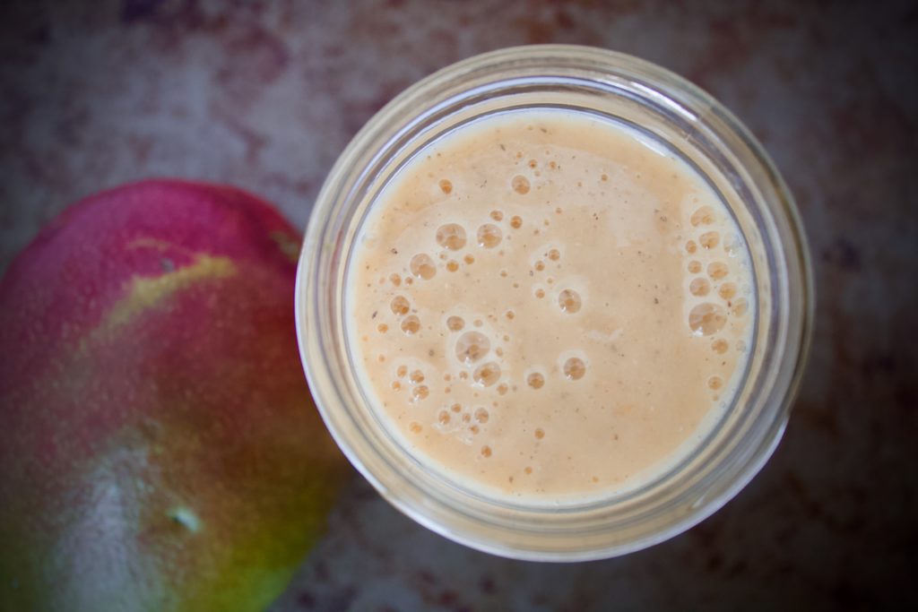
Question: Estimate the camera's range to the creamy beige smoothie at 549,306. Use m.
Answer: 0.194 m

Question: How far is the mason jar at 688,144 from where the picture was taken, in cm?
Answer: 20.2 cm

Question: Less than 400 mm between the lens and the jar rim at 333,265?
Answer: yes

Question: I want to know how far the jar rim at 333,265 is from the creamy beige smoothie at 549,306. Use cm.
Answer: 3.6 cm

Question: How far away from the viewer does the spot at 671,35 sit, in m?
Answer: 0.229 m

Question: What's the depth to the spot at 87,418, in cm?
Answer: 21.0 cm

